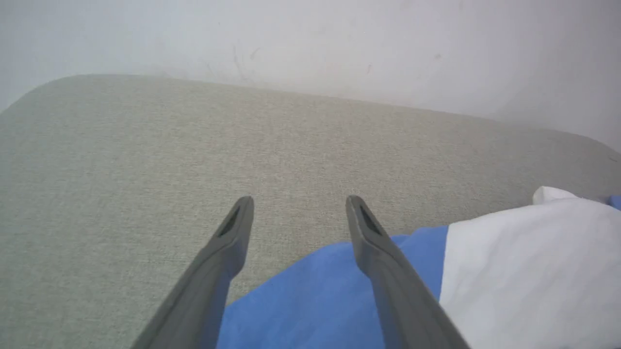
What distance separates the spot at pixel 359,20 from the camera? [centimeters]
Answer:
41.4 centimeters
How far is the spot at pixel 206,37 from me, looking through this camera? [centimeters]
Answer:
44.2 centimeters
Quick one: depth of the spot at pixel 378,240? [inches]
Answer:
3.1 inches
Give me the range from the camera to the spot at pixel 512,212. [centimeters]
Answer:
18.9 centimeters
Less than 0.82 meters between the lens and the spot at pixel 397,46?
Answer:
yes
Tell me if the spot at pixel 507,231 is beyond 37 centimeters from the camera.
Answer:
no
